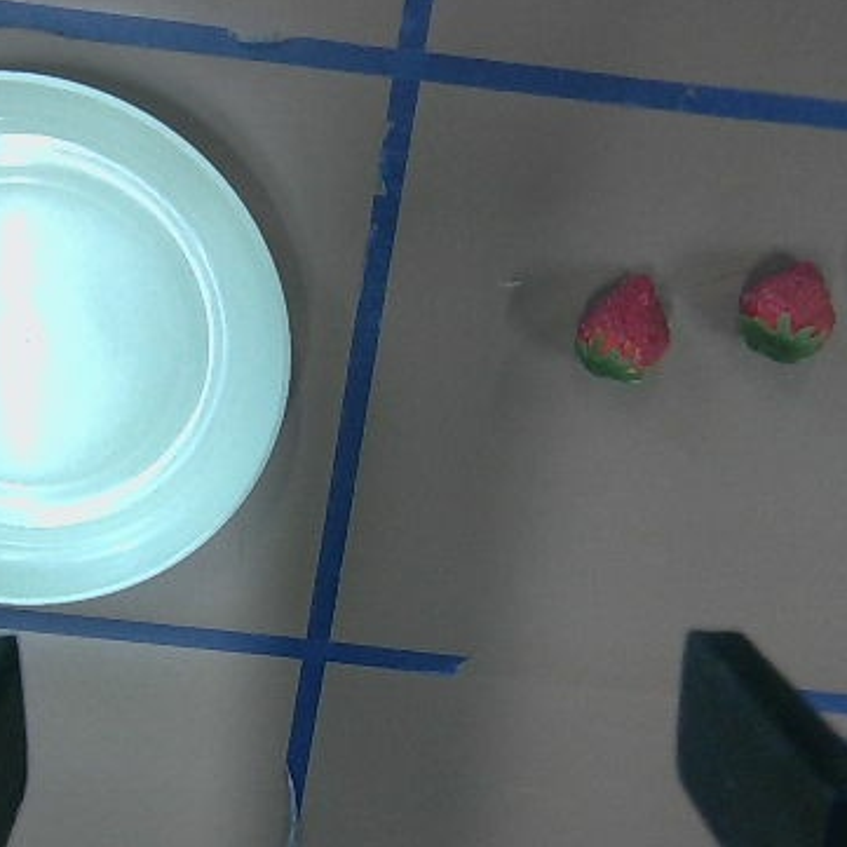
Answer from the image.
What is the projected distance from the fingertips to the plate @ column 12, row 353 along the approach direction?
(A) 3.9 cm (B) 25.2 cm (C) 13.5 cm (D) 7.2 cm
B
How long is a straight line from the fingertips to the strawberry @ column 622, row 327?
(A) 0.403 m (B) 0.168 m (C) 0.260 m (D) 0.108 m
C
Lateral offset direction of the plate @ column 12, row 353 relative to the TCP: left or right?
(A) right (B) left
B
